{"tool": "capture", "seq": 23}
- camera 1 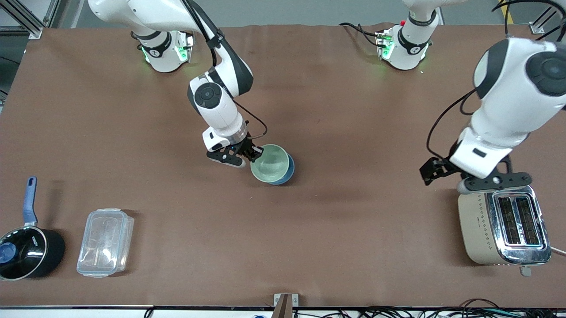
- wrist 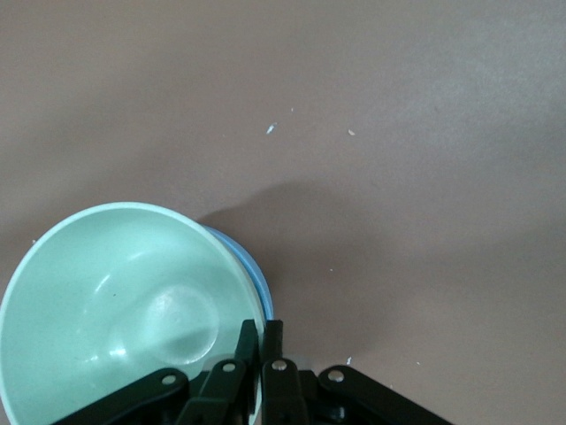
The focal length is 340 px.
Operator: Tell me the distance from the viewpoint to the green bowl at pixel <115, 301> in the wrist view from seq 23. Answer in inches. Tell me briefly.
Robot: Depth: 7.9 inches.
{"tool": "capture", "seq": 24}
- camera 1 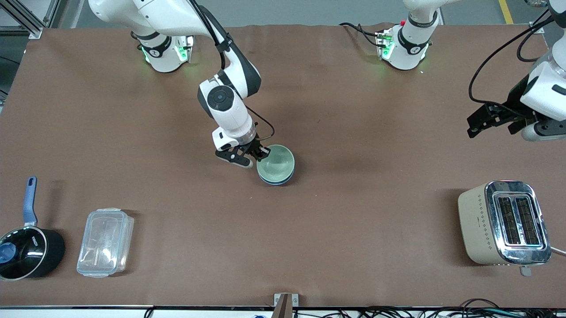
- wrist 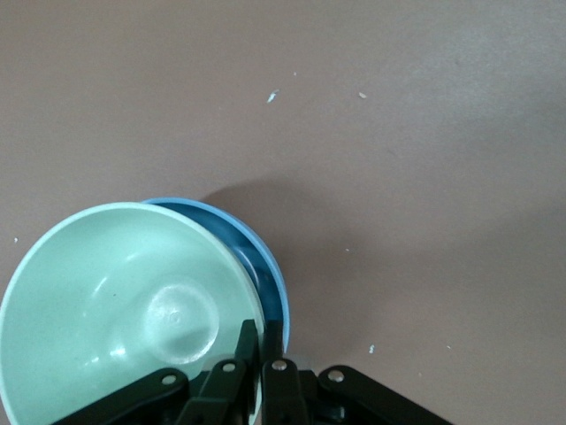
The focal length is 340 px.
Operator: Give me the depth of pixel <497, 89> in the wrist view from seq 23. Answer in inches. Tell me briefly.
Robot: 8.6 inches, roughly.
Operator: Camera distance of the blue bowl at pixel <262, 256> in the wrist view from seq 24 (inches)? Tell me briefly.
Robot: About 7.4 inches from the camera.
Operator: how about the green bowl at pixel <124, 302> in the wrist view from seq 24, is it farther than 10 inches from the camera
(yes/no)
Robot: no
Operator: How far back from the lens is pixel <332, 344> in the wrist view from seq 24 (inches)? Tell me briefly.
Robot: Close to 9.1 inches.
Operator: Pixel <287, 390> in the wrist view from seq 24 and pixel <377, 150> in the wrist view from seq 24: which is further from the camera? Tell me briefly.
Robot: Pixel <377, 150> in the wrist view from seq 24 is farther.
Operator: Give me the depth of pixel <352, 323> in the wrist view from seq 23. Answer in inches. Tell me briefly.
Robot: The camera is 9.7 inches from pixel <352, 323> in the wrist view from seq 23.
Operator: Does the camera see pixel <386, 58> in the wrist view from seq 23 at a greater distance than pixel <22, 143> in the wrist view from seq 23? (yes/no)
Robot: no
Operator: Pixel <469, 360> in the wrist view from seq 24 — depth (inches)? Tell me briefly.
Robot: Estimated at 8.5 inches.
